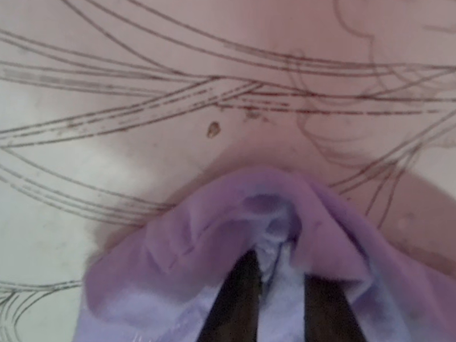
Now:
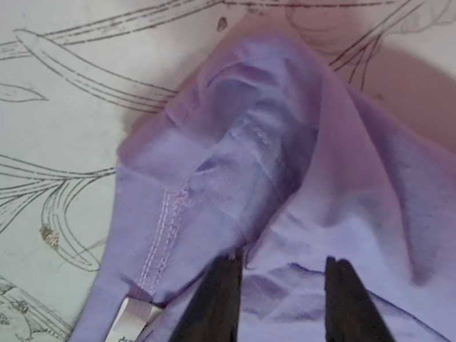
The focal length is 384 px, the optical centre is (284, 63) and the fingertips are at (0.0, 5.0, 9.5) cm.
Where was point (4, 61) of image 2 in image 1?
out of view
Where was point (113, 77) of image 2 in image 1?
[72, 185]
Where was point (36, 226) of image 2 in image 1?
out of view
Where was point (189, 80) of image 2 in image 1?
[174, 200]
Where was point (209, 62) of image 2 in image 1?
[203, 189]
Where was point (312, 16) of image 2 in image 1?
[331, 124]
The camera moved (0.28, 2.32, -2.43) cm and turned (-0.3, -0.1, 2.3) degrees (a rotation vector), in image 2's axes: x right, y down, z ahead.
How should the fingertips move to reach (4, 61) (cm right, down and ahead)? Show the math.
Match in image 1: out of view, so can't triangulate
Depth: about 10.7 cm
Right of the camera = (x - centre x) * depth / focal length = (4 - 284) * 10.7 / 384 = -7.8 cm
Down from the camera = (y - centre y) * depth / focal length = (61 - 63) * 10.7 / 384 = -0.1 cm
Offset = (right, down, depth) - fingertips = (-7.8, -0.1, 10.7) - (0.0, 5.0, 9.5) = (-7.8, -5.1, 1.2) cm
Between the fingers? no
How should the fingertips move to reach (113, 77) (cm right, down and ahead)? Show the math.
Match in image 1: (72, 185)
Lens distortion: small
Corrected for the turn = (72, 185) rotated by (0.3, 0.1, -2.3) degrees = (78, 191)
Disparity in y = 191 - 77 = 114 px
Pixels from centre = 191 - 63 = 128 px
Depth = (focal length * move down - pixels from centre * move ahead) / disparity = (384 * 2.32 - 128 * (-2.43)) / 114 = (890.88 - (-311.04)) / 114 = 1201.92 / 114 = 10.5 cm
Right of the camera = (x - centre x) * depth / focal length = (113 - 284) * 10.5 / 384 = -4.7 cm
Down from the camera = (y - centre y) * depth / focal length = (77 - 63) * 10.5 / 384 = 0.4 cm
Offset = (right, down, depth) - fingertips = (-4.7, 0.4, 10.5) - (0.0, 5.0, 9.5) = (-4.7, -4.6, 1.0) cm
Between the fingers? no
